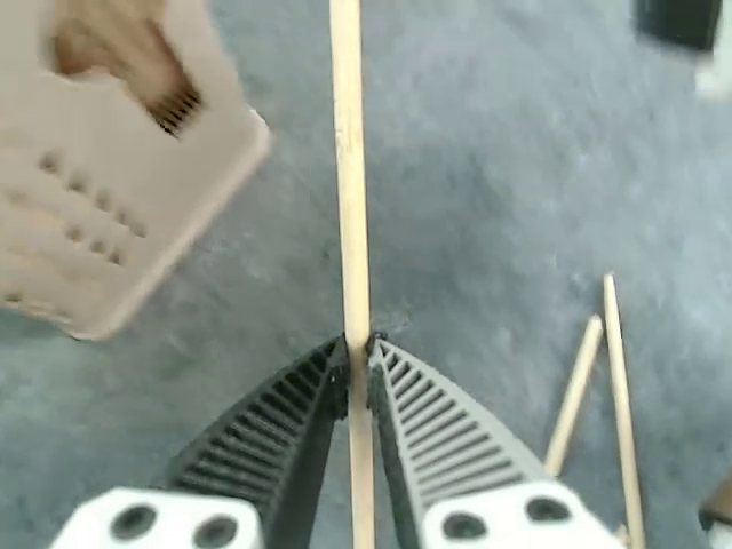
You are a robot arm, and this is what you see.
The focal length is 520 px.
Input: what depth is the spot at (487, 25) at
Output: 286 mm.
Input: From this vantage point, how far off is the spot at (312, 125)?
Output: 277 mm.
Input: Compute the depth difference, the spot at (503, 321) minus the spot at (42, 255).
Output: 57 mm.
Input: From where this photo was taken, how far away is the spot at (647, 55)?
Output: 272 mm.
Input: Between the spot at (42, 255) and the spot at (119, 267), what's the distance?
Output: 41 mm.
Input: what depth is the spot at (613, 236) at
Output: 250 mm.
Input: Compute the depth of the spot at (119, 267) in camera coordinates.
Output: 224 mm.
